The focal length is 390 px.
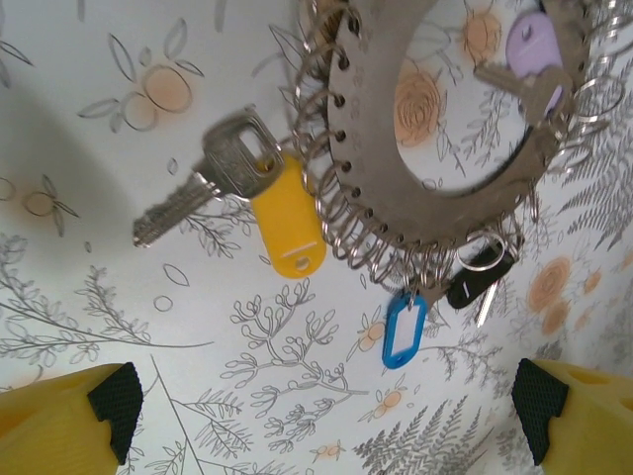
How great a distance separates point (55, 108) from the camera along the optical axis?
9.7 cm

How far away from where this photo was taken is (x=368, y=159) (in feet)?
0.468

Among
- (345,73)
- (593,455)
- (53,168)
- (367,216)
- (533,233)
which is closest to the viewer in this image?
(593,455)

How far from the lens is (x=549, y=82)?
0.167m

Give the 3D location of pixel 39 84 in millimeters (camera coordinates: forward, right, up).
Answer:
(93, -69, 38)

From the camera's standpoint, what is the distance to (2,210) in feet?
0.327

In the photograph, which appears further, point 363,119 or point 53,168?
point 363,119

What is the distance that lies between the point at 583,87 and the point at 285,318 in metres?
0.182

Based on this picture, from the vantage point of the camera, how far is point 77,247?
112 millimetres

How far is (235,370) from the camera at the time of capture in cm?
15.8

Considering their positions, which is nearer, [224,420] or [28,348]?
[28,348]

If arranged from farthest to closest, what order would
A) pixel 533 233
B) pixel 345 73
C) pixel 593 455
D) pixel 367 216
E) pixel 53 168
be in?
1. pixel 533 233
2. pixel 367 216
3. pixel 345 73
4. pixel 53 168
5. pixel 593 455

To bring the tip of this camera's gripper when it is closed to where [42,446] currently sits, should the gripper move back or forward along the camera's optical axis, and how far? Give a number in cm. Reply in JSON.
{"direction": "back", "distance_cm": 3.0}

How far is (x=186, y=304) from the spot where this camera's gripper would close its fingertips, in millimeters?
65

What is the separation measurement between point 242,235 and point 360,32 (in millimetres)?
76

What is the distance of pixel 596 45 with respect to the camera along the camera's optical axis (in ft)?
0.593

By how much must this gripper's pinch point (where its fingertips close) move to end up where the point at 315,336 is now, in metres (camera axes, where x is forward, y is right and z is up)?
(0.077, -0.004, -0.010)

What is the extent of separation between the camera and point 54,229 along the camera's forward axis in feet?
0.352

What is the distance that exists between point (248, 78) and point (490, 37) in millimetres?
100

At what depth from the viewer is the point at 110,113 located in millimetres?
102

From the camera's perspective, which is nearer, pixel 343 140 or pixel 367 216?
pixel 343 140

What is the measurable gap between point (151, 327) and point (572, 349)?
329mm

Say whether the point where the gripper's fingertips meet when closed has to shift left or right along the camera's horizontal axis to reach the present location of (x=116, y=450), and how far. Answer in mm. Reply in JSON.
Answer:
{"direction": "left", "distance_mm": 47}

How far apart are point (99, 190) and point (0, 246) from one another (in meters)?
0.029

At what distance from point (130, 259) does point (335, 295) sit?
8.3 centimetres

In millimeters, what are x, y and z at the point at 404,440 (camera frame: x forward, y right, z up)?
(246, 54, -130)

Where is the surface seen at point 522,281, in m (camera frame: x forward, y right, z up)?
(0.234, 0.124, -0.027)
